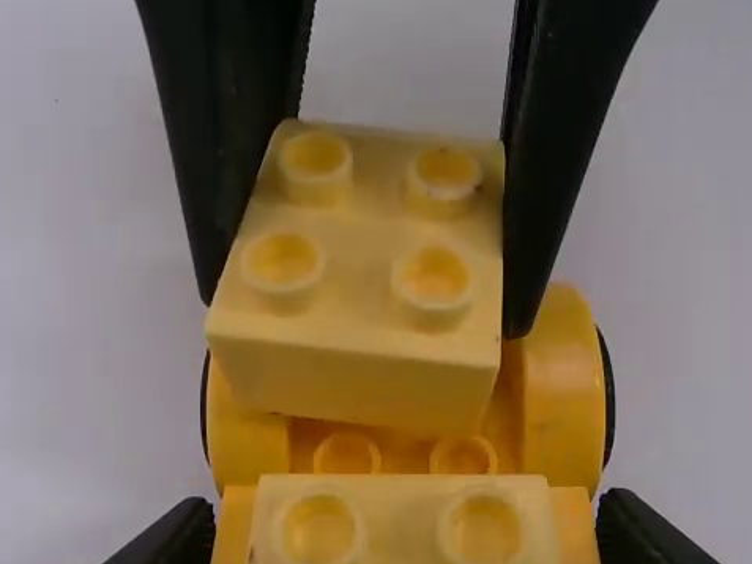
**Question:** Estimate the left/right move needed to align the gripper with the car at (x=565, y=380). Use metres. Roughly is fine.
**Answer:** 0.02 to the right

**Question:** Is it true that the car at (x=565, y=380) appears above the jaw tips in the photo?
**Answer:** Yes.

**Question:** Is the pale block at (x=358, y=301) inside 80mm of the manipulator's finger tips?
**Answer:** Yes.

